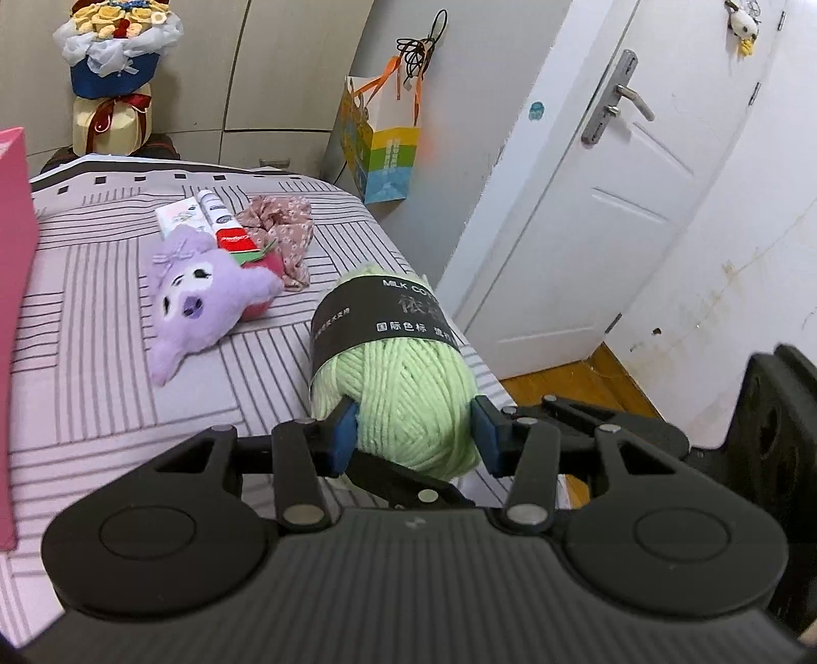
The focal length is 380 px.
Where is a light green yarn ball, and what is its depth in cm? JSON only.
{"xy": [412, 388], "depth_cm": 14.8}
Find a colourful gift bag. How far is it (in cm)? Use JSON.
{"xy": [381, 127], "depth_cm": 67.5}
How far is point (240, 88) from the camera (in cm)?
81.3
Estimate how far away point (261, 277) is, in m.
0.226
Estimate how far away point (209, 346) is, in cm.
24.0
